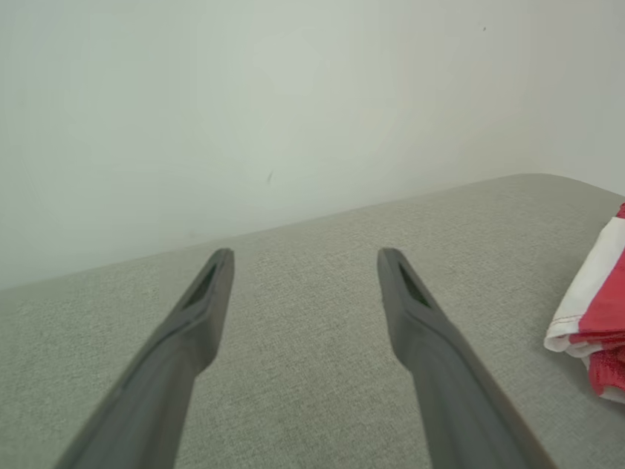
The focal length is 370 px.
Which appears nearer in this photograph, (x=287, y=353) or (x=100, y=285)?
(x=287, y=353)

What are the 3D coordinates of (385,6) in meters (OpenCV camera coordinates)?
(0.100, -0.314, 0.486)

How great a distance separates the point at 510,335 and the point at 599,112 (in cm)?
80.5

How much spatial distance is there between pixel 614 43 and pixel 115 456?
1.019 m

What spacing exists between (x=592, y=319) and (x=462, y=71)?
50.2 centimetres

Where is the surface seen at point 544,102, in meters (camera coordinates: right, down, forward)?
(0.452, -0.257, 0.701)

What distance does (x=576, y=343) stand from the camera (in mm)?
210

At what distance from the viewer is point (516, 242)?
37.1 centimetres

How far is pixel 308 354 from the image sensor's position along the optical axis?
225mm

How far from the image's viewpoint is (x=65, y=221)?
41.9 centimetres

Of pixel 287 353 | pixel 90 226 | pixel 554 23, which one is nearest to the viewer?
pixel 287 353

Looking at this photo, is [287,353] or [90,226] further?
[90,226]

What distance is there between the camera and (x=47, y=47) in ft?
1.132

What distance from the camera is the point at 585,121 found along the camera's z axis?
0.778 metres

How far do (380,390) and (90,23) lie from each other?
43.1cm

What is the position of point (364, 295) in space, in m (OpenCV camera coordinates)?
(0.040, 0.047, 0.283)

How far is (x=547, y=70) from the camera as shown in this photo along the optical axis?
0.672m

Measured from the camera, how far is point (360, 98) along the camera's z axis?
52.6cm

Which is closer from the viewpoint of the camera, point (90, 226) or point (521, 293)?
point (521, 293)

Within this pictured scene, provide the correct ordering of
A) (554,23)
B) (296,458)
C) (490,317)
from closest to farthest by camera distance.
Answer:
(296,458) < (490,317) < (554,23)

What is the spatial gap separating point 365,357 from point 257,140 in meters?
0.344

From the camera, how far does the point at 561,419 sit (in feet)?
0.643

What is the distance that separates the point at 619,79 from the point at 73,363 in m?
1.072
